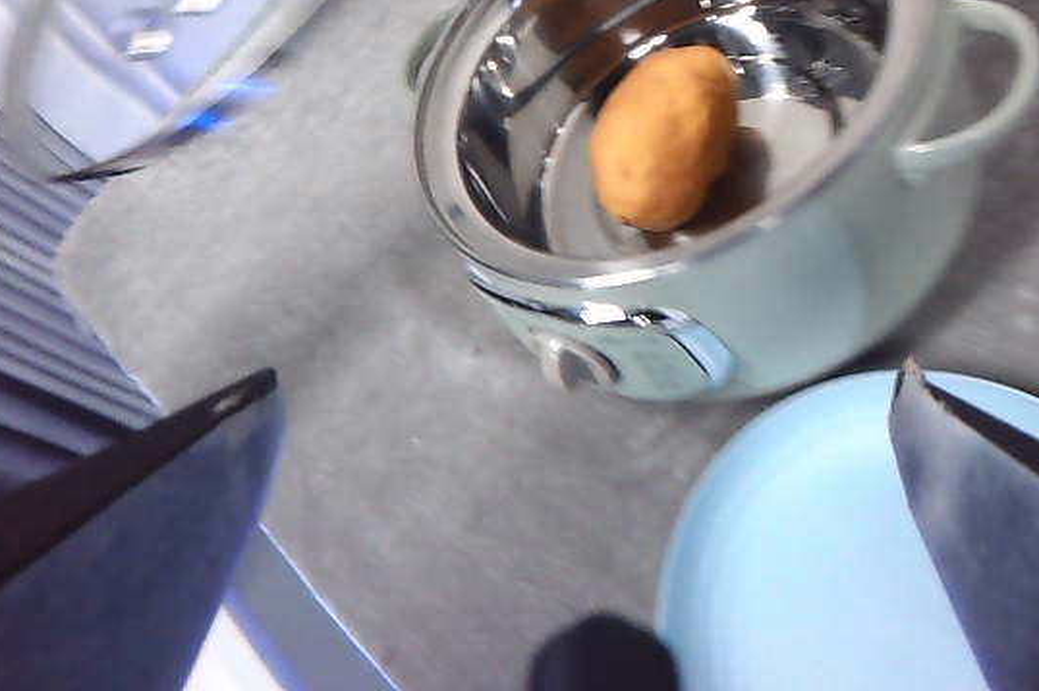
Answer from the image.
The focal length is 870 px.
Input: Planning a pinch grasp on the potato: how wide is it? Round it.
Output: 3 in
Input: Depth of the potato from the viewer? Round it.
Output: 15 in
